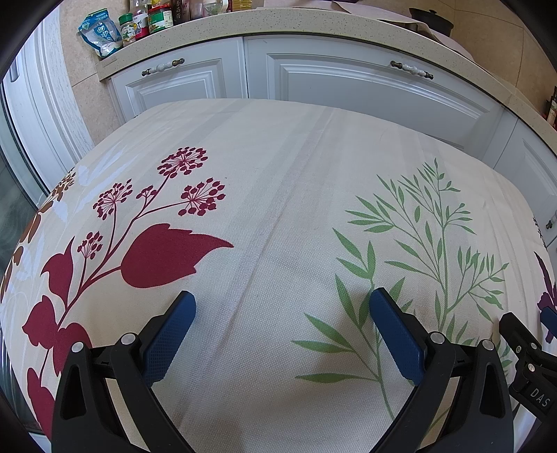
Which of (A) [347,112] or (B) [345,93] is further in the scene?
(B) [345,93]

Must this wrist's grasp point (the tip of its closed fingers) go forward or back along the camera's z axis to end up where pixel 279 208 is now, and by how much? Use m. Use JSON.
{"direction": "forward", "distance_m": 0.019}

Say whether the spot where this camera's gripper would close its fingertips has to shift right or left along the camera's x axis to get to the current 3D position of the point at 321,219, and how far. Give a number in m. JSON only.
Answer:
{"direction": "right", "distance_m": 0.027}

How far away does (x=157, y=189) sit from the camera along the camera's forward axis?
0.549ft

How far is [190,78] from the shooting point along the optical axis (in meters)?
0.374

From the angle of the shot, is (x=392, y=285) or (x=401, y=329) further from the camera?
(x=392, y=285)

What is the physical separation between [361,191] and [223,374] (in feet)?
0.512

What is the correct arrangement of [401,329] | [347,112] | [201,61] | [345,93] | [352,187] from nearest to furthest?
[401,329], [352,187], [347,112], [201,61], [345,93]

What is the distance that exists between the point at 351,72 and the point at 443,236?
0.438 metres

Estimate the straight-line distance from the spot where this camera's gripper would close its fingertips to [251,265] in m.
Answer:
0.025

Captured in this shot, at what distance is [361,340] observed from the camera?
0.312 feet

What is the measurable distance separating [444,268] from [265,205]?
13.9 cm

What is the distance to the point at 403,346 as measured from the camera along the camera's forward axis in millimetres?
67

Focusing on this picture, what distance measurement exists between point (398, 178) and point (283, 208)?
113 millimetres

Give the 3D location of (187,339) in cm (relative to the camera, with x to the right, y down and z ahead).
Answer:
(-5.0, 5.6, 9.6)

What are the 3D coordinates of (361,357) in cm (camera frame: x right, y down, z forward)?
(4.0, 6.3, 9.0)

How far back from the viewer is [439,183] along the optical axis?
0.564ft

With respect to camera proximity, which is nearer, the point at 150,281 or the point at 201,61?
the point at 150,281

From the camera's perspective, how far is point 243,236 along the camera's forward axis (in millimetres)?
135

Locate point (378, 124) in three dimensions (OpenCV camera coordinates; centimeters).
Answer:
(13.2, -14.8, 24.2)

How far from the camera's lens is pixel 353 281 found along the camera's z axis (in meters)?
0.115

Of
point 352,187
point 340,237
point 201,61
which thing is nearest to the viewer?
point 340,237

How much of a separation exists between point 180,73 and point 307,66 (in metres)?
0.298

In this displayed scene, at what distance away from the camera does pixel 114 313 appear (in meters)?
0.101

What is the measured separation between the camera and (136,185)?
173mm

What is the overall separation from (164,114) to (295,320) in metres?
0.384

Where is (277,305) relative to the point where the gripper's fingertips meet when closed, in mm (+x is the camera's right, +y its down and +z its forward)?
(-2, 3, -22)
